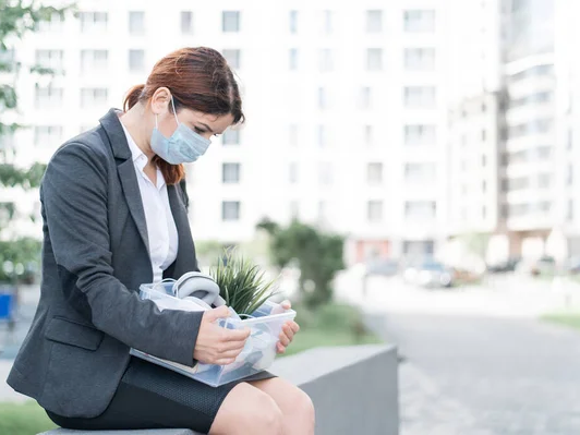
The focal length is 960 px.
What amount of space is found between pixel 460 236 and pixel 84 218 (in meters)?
65.0

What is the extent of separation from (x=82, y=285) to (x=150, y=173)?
538 mm

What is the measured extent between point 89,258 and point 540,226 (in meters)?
77.5

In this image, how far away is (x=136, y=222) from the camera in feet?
8.17

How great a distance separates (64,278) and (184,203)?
0.67 m

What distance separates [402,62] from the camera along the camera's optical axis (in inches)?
2605

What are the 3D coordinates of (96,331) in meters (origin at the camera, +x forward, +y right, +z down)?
(2.39, -0.48, 0.28)

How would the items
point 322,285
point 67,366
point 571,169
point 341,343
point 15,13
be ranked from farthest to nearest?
point 571,169 → point 322,285 → point 341,343 → point 15,13 → point 67,366

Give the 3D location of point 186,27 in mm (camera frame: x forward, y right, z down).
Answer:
(64330, -6890, -12685)

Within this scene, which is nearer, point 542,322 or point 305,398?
point 305,398

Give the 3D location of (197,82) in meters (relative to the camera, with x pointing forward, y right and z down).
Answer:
(2.51, -0.24, -0.35)

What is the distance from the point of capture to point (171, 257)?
8.97 ft

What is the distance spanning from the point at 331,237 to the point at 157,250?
1661 centimetres

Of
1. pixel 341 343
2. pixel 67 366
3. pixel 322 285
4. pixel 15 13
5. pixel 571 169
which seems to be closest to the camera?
pixel 67 366

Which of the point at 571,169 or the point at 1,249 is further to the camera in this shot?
the point at 571,169

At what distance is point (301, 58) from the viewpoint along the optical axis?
211ft

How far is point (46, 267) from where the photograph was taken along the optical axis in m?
2.45

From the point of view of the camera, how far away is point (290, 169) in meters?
63.2

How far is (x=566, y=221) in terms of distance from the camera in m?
76.0

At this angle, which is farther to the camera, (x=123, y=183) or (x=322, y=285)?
(x=322, y=285)

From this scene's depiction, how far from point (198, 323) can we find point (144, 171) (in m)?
0.61

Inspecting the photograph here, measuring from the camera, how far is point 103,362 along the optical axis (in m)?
2.38

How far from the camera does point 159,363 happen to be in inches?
94.0
